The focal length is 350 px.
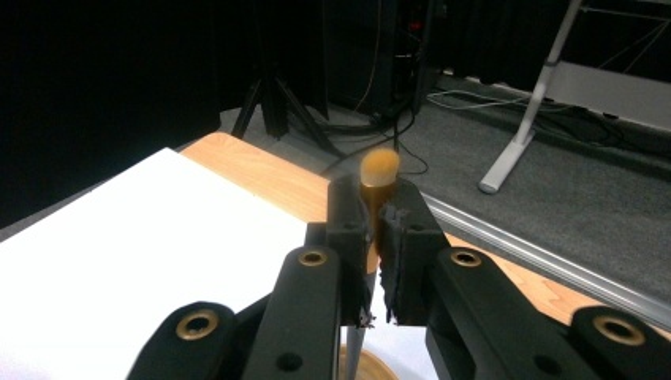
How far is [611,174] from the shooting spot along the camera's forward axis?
1369 mm

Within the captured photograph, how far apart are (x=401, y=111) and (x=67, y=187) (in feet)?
4.463

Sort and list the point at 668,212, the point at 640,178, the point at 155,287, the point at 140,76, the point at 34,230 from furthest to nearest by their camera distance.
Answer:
1. the point at 640,178
2. the point at 668,212
3. the point at 140,76
4. the point at 34,230
5. the point at 155,287

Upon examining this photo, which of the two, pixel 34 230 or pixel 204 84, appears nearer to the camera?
pixel 34 230

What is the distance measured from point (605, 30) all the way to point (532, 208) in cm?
71.9

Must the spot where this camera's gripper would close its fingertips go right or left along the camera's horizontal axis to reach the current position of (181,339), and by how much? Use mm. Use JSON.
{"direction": "left", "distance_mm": 33}

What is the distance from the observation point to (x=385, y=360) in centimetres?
30.4

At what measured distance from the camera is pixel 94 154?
3.625 feet

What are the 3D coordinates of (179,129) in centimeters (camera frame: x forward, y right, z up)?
(132.7, -60.0, 23.4)

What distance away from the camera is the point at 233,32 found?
52.95 inches

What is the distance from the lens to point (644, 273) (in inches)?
41.43

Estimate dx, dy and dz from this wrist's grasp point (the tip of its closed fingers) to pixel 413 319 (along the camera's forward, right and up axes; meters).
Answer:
(-0.031, 0.010, -0.024)

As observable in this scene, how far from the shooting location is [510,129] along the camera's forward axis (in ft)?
5.309

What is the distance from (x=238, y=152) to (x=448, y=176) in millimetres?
1034

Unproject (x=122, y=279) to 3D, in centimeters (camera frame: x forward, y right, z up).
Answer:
(37.2, -23.1, -9.8)

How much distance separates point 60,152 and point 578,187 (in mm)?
1791

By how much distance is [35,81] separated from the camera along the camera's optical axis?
900mm

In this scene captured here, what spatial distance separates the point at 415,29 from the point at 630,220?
3.630 feet

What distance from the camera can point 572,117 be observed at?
1633 millimetres

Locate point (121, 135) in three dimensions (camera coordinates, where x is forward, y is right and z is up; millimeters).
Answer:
(1150, -719, 182)

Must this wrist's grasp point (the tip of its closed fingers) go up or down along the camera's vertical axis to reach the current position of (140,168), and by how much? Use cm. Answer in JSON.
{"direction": "up", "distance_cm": 3.8}

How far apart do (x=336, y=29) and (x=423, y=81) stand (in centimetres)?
51.0

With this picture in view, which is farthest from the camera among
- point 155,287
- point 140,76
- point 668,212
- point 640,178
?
point 640,178

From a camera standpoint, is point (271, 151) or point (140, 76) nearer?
point (140, 76)

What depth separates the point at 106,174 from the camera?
117.9 centimetres

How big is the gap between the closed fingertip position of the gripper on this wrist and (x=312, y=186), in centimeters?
39.2

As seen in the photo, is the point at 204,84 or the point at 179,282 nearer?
the point at 179,282
